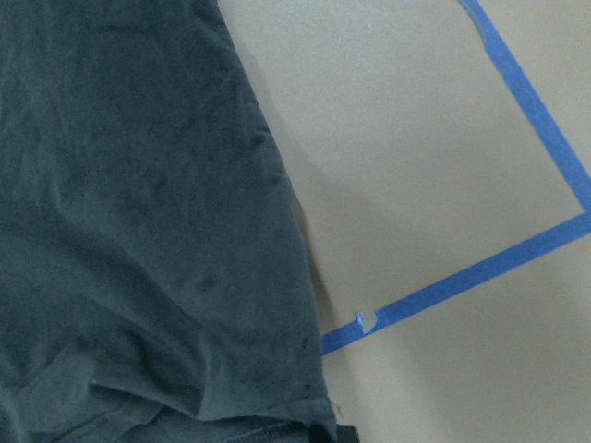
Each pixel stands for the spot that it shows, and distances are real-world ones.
A straight line from the spot at 555,293 to the spot at 278,271 would be 0.136 m long.
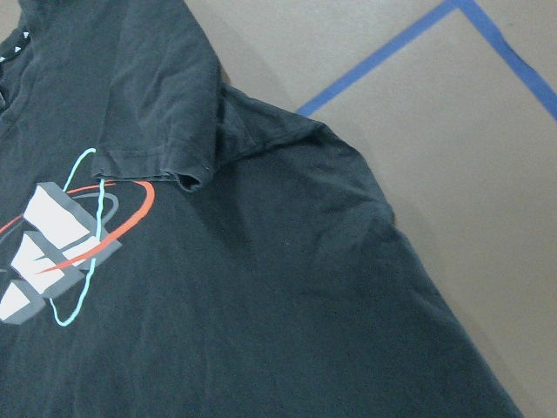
A straight line from the spot at 452,54 to the spot at 26,194 would be 0.408 m long.
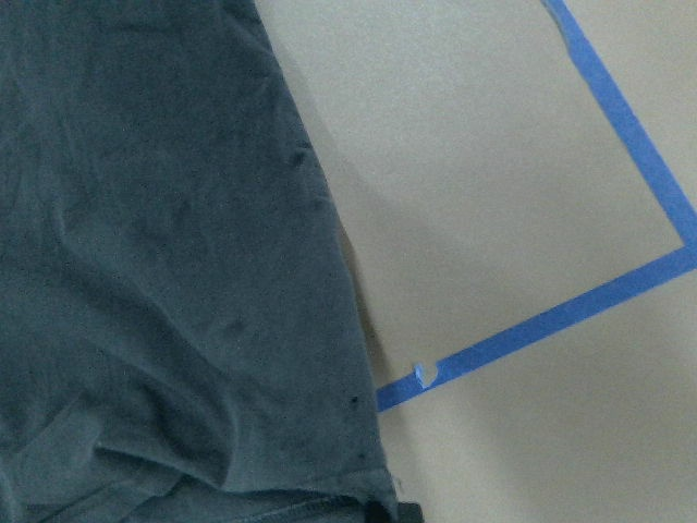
A straight line from the spot at 186,435 to the spot at 85,182 would be 0.137 m long.
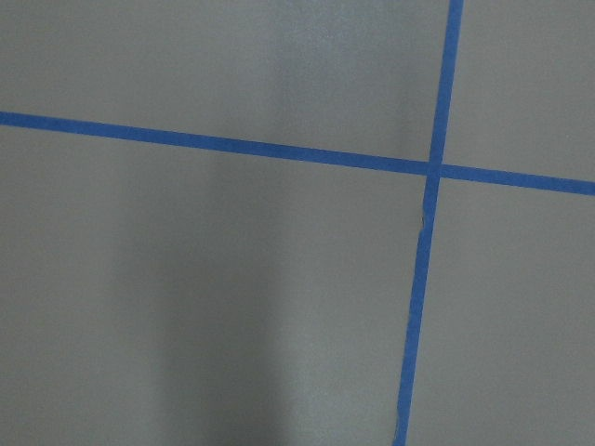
A straight line from the spot at 463,238 to the spot at 434,360 would be 0.094 m long.
